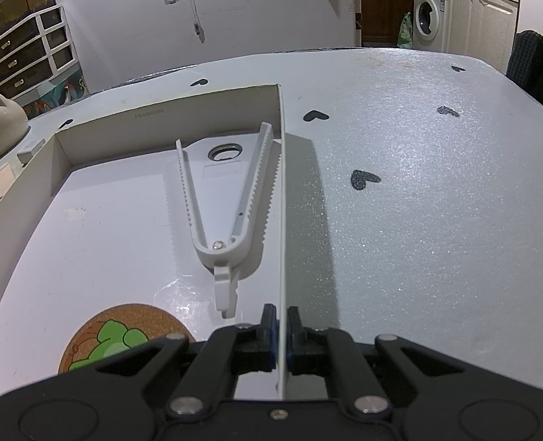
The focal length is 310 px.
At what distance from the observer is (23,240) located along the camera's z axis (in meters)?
0.24

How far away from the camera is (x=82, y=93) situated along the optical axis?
1.09 meters

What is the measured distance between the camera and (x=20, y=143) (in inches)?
17.77

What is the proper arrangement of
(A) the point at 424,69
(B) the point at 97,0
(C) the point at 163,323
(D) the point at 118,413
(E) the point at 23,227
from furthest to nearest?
(B) the point at 97,0, (A) the point at 424,69, (E) the point at 23,227, (C) the point at 163,323, (D) the point at 118,413

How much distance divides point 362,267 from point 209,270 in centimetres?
9.5

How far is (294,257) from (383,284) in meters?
0.06

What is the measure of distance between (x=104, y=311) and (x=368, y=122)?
0.29m

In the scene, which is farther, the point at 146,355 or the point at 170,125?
the point at 170,125

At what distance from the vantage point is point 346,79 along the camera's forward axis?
38.4cm

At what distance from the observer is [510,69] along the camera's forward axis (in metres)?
0.39

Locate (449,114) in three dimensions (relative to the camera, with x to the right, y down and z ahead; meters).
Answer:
(0.201, -0.124, 0.303)

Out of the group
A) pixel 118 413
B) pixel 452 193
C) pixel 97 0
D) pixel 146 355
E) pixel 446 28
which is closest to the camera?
pixel 118 413

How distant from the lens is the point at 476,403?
1.80 inches

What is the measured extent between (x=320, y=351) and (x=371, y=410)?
35 millimetres

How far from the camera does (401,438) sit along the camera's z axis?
1.66 inches

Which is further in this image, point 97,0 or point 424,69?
point 97,0

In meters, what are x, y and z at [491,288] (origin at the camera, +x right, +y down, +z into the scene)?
(0.136, 0.040, 0.157)

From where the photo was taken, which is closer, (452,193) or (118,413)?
(118,413)

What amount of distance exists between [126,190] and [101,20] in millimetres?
1146

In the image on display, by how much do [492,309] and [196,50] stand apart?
1228 millimetres

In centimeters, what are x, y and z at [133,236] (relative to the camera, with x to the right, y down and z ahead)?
(-10.6, 1.1, 22.4)

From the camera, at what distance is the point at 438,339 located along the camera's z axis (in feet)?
0.47

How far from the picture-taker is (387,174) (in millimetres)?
240
